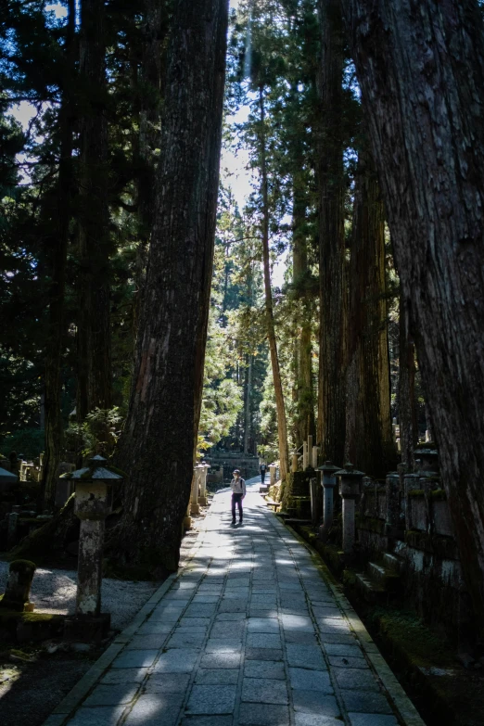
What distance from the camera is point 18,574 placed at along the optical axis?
5258 mm

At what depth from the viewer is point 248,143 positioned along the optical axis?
73.7ft

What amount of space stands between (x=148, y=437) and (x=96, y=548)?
3518 millimetres

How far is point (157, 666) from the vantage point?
4387 mm

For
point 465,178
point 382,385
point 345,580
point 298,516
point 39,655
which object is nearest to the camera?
point 465,178

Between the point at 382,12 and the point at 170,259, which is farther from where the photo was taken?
the point at 170,259

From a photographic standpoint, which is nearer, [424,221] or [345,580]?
[424,221]

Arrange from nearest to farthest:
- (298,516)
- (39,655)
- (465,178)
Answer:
(465,178)
(39,655)
(298,516)

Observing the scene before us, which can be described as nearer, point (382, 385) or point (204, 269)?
point (204, 269)

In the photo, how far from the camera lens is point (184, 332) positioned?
928 centimetres

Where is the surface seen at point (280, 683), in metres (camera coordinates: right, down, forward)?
(0.24, 2.02, 4.01)

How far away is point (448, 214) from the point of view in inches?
91.0

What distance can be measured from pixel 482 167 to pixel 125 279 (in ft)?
52.9

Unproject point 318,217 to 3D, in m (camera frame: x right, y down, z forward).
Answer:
(2.05, -3.90, 17.03)

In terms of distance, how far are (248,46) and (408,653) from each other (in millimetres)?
18606

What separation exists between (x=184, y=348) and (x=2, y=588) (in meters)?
4.14

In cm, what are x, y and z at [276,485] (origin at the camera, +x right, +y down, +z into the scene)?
(145, 512, 2656)

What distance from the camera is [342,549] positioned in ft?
29.7

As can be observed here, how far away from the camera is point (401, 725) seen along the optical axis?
3.44 m

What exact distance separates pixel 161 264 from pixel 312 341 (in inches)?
619

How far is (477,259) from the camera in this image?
7.32 ft

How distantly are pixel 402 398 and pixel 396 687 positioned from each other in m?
6.79

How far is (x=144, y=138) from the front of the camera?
1411cm
